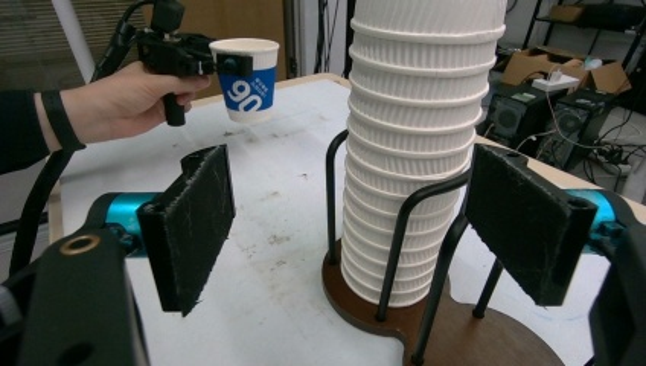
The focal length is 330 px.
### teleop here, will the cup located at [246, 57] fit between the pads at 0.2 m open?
yes

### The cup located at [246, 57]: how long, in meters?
0.10 m

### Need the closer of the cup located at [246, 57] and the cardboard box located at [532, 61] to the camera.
the cup

